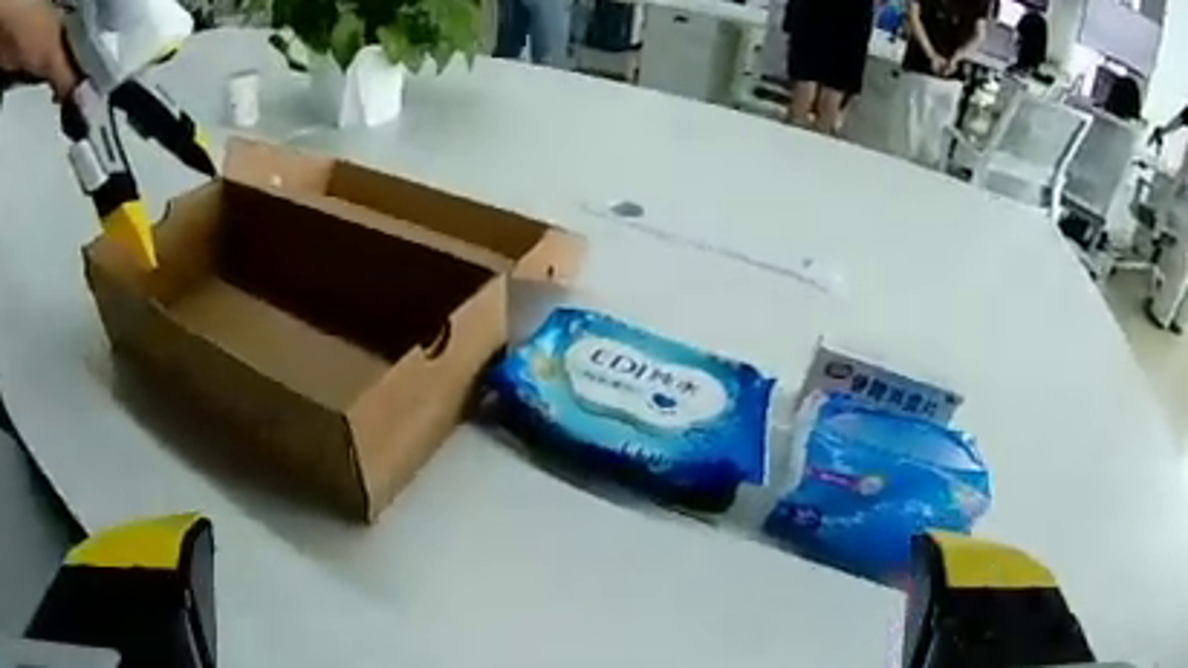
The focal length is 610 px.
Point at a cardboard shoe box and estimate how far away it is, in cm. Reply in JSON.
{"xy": [322, 299], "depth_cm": 47.0}
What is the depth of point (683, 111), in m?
1.124
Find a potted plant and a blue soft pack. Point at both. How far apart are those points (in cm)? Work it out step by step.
Potted plant: pixel (368, 7), depth: about 76.5 cm
Blue soft pack: pixel (669, 414), depth: about 35.9 cm
Difference in the image plane: about 54.4 cm
Depth difference = 76.5 - 35.9 = 40.6 cm
Distance = sqrt(difference in the image plane^2 + depth difference^2) = sqrt(54.4^2 + 40.6^2) = 67.9 cm
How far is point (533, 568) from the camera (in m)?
0.298
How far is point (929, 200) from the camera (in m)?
0.868
